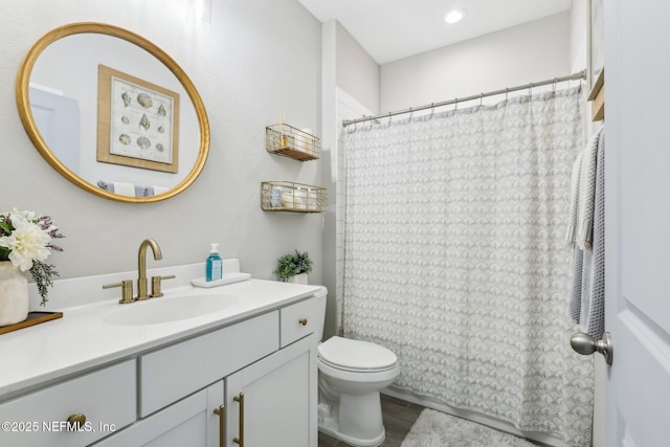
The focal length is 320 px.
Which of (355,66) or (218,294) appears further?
(355,66)

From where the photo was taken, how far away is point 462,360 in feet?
6.39

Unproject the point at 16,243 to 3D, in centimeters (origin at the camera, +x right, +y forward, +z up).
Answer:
(-82, 82, -5)

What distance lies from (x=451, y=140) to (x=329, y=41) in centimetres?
118

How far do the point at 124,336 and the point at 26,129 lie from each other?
748 millimetres

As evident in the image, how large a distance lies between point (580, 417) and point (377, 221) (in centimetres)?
151

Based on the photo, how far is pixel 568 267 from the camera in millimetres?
1639

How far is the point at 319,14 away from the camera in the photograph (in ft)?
7.45

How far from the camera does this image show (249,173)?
5.72 ft

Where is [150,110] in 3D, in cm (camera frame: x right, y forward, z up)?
(-76, 132, 47)

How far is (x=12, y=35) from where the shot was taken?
97 centimetres

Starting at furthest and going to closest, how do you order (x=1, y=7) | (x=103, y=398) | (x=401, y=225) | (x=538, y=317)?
(x=401, y=225) > (x=538, y=317) > (x=1, y=7) > (x=103, y=398)

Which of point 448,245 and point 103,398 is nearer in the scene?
point 103,398

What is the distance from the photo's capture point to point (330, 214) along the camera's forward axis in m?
2.37

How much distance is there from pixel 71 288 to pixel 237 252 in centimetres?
71

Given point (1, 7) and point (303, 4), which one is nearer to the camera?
point (1, 7)

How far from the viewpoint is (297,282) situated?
1951 millimetres

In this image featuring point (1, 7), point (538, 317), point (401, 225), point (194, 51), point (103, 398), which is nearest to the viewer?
point (103, 398)

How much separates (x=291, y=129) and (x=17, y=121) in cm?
125

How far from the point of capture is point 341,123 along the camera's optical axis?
241 cm

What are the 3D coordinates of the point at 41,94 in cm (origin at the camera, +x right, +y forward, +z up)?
(-95, 103, 42)

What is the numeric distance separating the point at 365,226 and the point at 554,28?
1.96 meters

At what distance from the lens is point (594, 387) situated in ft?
5.14
